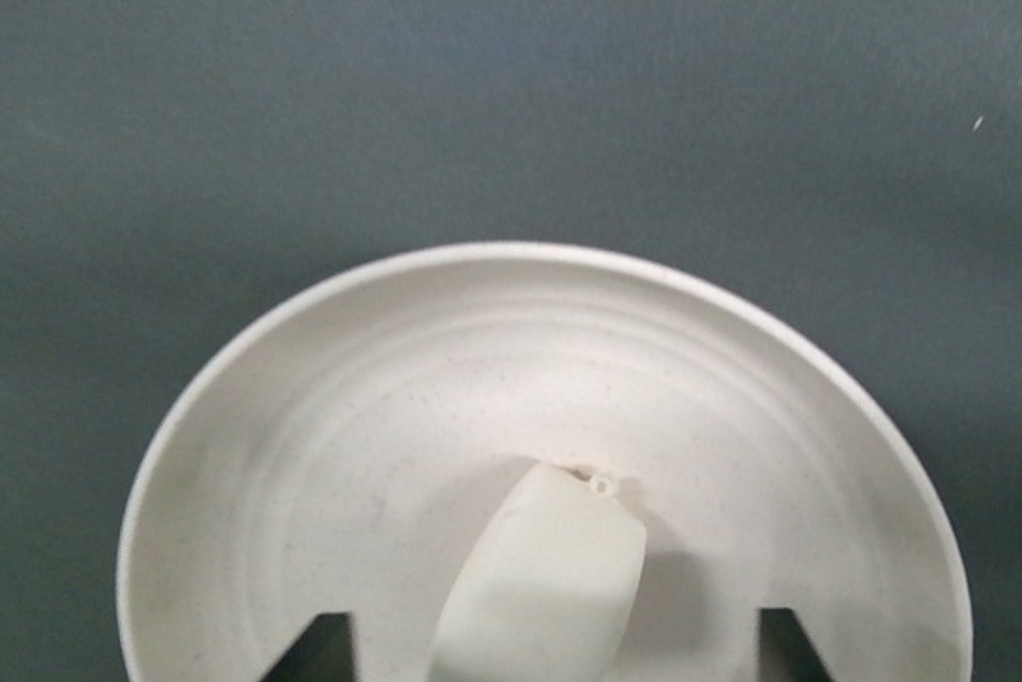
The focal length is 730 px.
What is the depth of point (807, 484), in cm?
17.1
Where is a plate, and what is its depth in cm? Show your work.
Location: (330, 471)
Endpoints: (122, 534), (951, 534)
Apparent span = 951 − 122 = 829 px
Real span ≈ 19.3 cm
Distance = focal length × real span / apparent span = 730 × 19.3 / 829 = 17.0 cm
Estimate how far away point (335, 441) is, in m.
0.180
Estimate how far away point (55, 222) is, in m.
0.173
